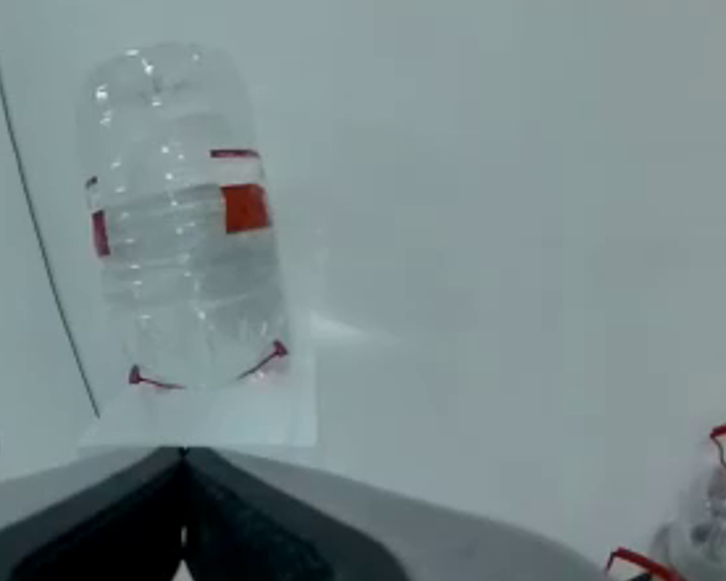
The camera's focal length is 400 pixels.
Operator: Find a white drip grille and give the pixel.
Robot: Not in frame
Operator: Would you say the bottle at (188, 222) lies more than 0.9 m from where the camera is?
Robot: Nope
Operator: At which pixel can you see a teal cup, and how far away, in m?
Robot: Not found
Operator: How far apart, point to point, are the spot at pixel (474, 145) and the spot at pixel (422, 90)? Answer in m. Just the number.
Robot: 0.126
